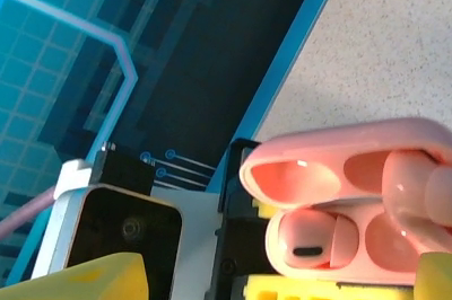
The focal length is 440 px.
**Question:** If the camera pans right, will the pink earbud at (318, 239) drift toward the middle of the frame?
**Answer:** Yes.

**Question:** Would cropping away the right half of this picture keep the pink earbud at (318, 239) in view?
**Answer:** No.

